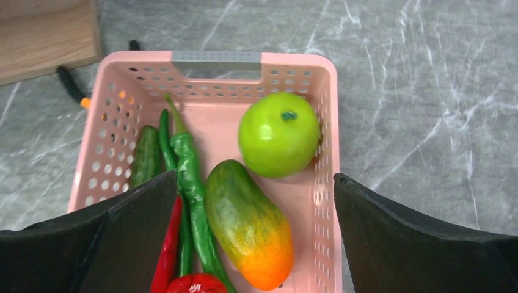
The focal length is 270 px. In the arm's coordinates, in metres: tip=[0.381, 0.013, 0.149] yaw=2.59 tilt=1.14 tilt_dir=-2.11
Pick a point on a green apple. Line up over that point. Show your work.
Green apple: pixel (279, 127)
Spot straight below the gripper: (262, 193)
Gap right in the picture ≈ 0.016 m
Gap up in the picture ≈ 0.052 m
Picture right, in the arm's axes = (cos(yaw), sin(yaw)) = (cos(2.59), sin(2.59)) = (-0.852, 0.524)
Picture up, in the arm's axes = (-sin(yaw), cos(yaw)) = (-0.524, -0.852)
Move = gap right * picture right + gap up * picture up = 0.016 * (-0.852, 0.524) + 0.052 * (-0.524, -0.852) = (-0.041, -0.036) m
Goal = tip + move = (0.381, 0.013) + (-0.041, -0.036) = (0.340, -0.023) m
Length of the move = sqrt((-0.041)^2 + (-0.036)^2) = 0.055 m
Lined up already (within 0.02 m)? 0.055 >= 0.02, so no
